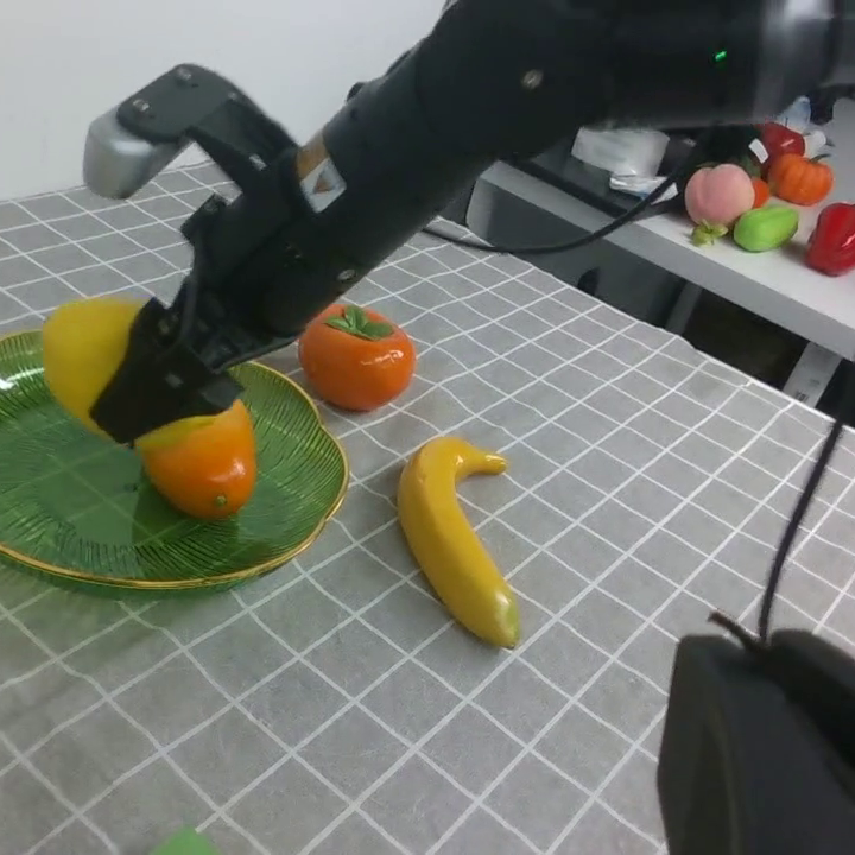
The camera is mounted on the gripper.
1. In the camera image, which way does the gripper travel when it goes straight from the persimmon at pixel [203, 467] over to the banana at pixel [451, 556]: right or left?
right
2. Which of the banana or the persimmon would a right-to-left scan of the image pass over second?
the persimmon
